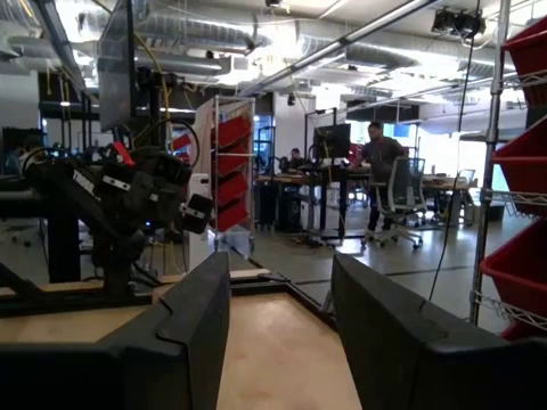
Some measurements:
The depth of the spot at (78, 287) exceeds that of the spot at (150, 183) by 0.20 m.
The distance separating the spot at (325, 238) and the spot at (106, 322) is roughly 4.24 m.
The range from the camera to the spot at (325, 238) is 4.77 m.
